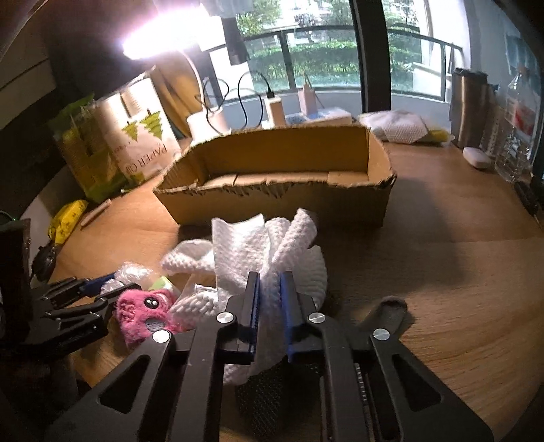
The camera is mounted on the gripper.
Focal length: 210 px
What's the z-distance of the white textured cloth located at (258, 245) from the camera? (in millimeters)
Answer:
It's about 144 millimetres away.
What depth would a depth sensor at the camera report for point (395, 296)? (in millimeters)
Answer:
I'd say 142 millimetres.
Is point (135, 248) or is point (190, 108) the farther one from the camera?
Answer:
Probably point (190, 108).
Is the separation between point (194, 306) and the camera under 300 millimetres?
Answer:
Yes
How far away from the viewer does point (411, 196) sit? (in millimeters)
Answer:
Close to 220 millimetres.
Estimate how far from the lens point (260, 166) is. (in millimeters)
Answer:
Roughly 309 millimetres.
